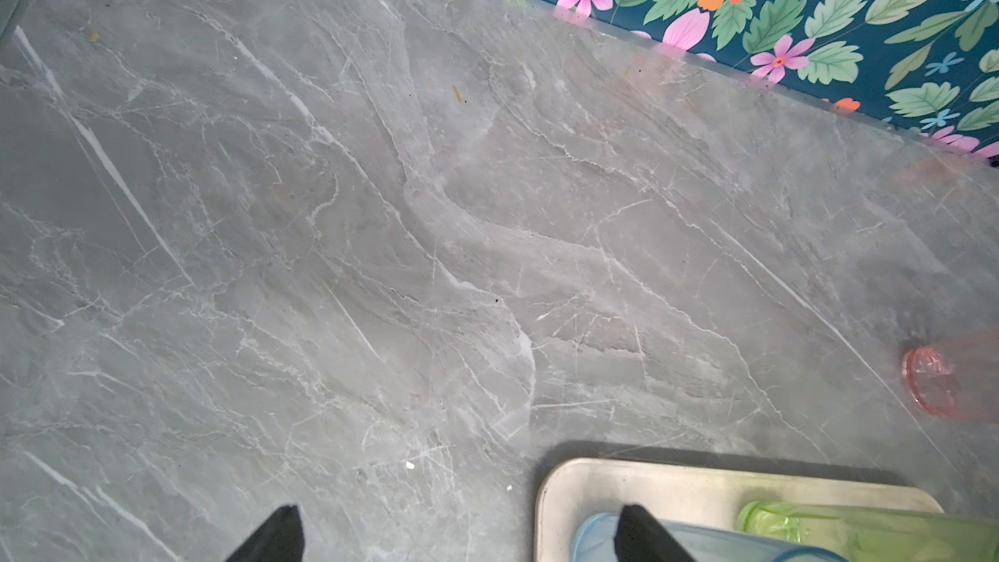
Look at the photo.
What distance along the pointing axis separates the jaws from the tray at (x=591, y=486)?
141mm
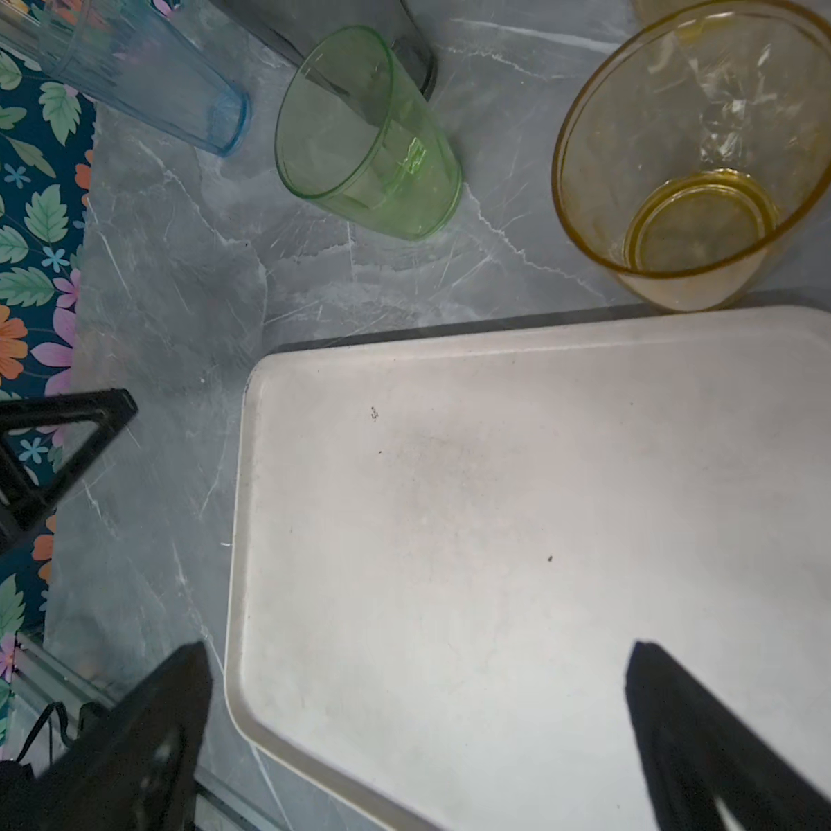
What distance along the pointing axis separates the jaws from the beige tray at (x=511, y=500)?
146mm
